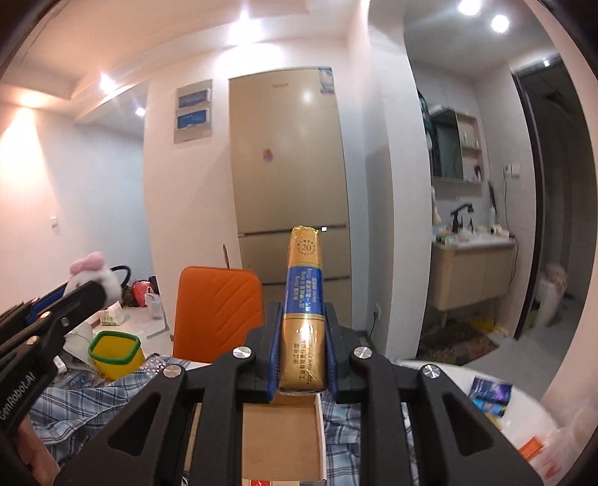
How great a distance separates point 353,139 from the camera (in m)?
1.45

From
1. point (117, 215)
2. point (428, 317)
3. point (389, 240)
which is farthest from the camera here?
point (117, 215)

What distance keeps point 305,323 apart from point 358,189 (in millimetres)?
1554

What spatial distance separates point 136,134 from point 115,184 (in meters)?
0.87

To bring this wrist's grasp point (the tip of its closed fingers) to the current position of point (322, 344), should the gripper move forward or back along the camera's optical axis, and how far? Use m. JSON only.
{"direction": "back", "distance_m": 0.039}

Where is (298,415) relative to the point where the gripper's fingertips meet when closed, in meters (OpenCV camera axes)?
(-0.001, 0.252, 0.196)

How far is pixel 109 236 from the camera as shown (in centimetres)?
223.0

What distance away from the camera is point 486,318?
5.125 ft

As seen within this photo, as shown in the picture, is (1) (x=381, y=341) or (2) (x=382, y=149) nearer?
(2) (x=382, y=149)

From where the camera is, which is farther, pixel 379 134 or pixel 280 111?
pixel 379 134

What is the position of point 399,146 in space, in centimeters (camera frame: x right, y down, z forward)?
(52.7, -53.7, 102.6)

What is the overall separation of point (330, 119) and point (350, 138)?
0.58 m

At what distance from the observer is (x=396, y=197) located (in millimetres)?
1080

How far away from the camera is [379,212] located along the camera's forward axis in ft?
4.32

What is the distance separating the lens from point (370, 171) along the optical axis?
137.6cm

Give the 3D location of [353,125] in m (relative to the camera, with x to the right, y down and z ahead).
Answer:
(0.393, -0.883, 1.426)

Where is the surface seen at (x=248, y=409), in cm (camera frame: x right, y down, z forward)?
(-9.1, 29.2, 33.9)

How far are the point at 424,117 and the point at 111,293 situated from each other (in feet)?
4.85

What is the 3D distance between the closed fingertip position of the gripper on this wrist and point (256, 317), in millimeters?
520

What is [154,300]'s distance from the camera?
2.14 meters

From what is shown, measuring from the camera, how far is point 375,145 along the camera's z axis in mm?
1227

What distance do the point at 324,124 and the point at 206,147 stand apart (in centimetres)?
94.0

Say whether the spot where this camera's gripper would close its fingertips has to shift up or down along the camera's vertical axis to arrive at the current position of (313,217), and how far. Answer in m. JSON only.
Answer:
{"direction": "up", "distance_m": 0.181}

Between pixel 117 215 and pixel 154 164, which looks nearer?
pixel 154 164

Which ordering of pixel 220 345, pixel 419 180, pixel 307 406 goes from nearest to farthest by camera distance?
pixel 307 406 < pixel 220 345 < pixel 419 180

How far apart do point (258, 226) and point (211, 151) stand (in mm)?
843

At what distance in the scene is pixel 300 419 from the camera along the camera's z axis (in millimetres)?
316
